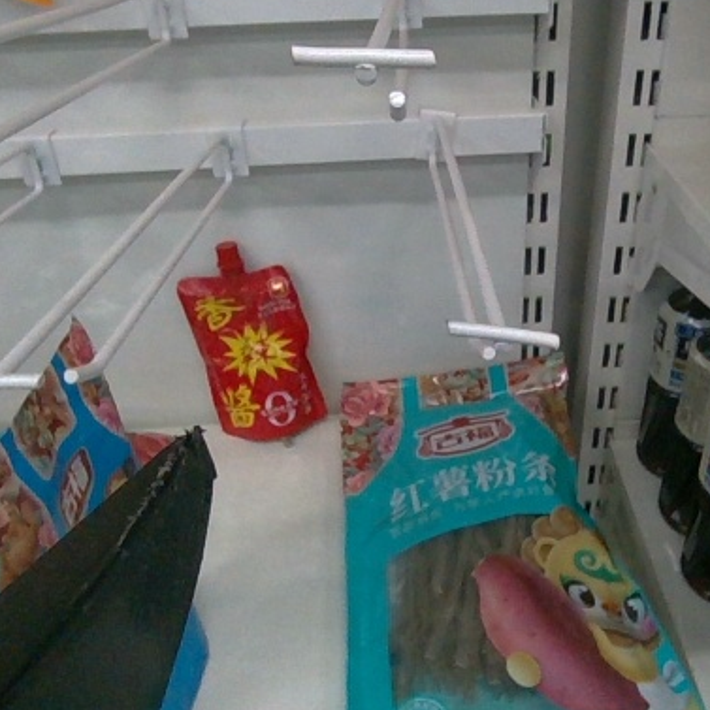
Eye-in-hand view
| the red pouch grasp width | 93 mm |
| the teal noodle packet vs the red pouch closest | the teal noodle packet |
